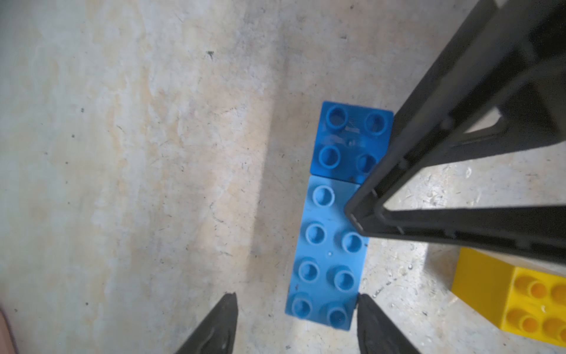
the light-blue brick at x=327, y=260 depth (from camera) - 9.2 centimetres
the point at x=80, y=167 minus the point at x=282, y=79 depth - 2.3 centimetres
the point at x=337, y=201 / the light-blue brick at x=327, y=260 distance - 2.6 centimetres
range the point at x=369, y=225 to the point at x=296, y=40 - 13.2 centimetres
